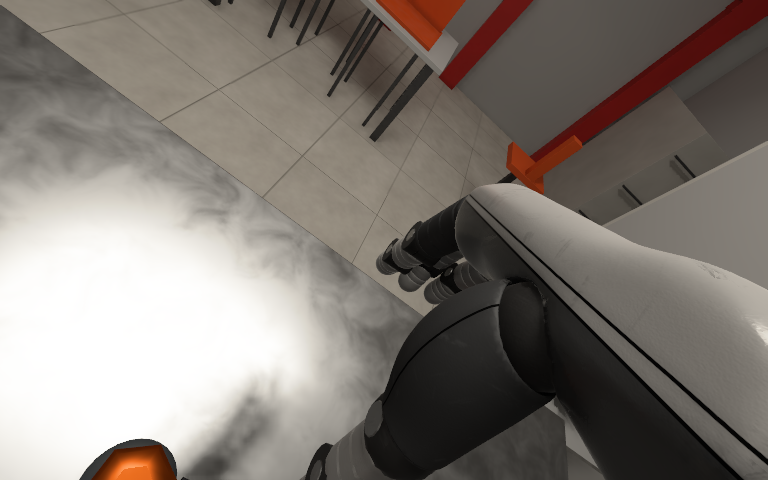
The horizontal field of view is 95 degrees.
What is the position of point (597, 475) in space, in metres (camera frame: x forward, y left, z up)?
(1.560, -0.947, -1.045)

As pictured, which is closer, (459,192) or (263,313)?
(263,313)

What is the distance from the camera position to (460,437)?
0.350ft

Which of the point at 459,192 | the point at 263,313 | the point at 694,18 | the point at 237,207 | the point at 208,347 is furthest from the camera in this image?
the point at 694,18

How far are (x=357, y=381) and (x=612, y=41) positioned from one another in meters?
3.756

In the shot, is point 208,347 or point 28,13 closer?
point 208,347

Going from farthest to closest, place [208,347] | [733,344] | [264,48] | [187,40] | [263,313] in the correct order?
[264,48] → [187,40] → [263,313] → [208,347] → [733,344]

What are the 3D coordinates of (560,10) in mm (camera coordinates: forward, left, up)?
(2983, -1497, 1947)

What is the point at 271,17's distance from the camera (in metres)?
2.289

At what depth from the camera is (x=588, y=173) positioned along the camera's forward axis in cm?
308.3

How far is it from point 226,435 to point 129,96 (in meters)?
1.594

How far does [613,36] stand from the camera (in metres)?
2.991

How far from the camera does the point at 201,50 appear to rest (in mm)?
1781

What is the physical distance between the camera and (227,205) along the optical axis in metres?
0.460

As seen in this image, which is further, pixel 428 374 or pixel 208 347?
pixel 208 347

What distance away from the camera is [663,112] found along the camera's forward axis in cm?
278.2

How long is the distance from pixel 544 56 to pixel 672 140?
1.347 meters

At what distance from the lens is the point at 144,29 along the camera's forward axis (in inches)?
64.38

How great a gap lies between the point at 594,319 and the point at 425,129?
112.18 inches

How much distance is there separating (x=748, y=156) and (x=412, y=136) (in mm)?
1913

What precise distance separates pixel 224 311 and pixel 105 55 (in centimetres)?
166.4

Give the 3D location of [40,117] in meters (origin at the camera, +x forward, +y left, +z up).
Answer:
(0.381, 0.372, 0.133)

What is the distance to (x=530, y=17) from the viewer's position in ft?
10.088
